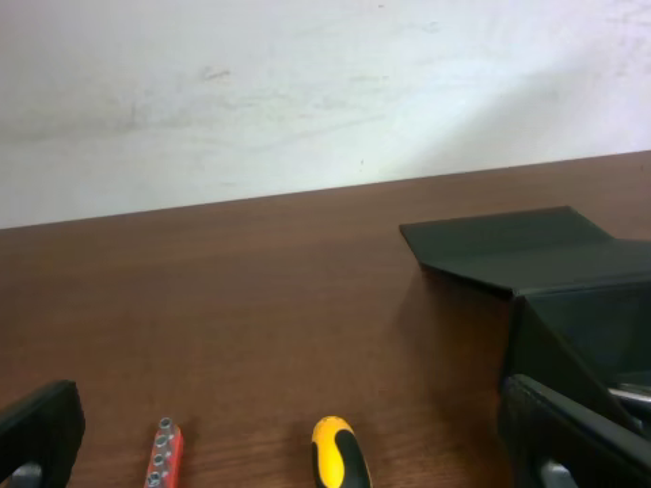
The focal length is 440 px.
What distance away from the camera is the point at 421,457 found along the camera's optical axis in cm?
27.1

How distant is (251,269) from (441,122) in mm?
347

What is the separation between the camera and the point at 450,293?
1.361ft

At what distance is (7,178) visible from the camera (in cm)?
56.7

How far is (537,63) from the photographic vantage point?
60.4 centimetres

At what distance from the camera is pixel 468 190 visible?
61.5 centimetres

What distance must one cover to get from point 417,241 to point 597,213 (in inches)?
8.68

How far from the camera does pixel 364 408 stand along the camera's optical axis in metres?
0.304

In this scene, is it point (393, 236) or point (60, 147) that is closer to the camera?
point (393, 236)

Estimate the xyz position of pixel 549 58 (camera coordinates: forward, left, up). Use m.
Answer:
(0.604, -0.297, 0.246)

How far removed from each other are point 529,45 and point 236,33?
1.241 ft

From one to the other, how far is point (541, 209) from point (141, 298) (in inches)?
18.56

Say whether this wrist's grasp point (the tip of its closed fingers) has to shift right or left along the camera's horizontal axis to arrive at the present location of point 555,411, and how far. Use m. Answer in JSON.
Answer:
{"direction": "right", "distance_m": 0.048}

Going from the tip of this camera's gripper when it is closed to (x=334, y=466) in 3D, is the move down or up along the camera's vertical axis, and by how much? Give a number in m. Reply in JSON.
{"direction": "down", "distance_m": 0.085}

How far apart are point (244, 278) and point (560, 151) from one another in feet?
1.697

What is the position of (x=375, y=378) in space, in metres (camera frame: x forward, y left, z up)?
(0.327, -0.036, -0.099)

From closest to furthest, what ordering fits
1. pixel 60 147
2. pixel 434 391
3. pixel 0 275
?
pixel 434 391, pixel 0 275, pixel 60 147

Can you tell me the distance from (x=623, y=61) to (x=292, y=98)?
17.78 inches

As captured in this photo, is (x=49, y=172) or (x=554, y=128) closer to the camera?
(x=49, y=172)

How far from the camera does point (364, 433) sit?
0.288m

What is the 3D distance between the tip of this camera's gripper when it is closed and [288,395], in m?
0.236

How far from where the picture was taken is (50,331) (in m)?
0.392

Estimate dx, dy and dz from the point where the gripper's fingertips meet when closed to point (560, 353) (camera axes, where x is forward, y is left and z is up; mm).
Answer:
(151, -134, -25)

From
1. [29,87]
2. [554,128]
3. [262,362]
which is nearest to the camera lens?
[262,362]

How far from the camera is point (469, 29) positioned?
56.9 cm

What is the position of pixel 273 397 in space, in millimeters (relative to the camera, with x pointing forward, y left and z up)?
(315, 38, -111)

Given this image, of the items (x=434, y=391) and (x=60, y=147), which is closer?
(x=434, y=391)
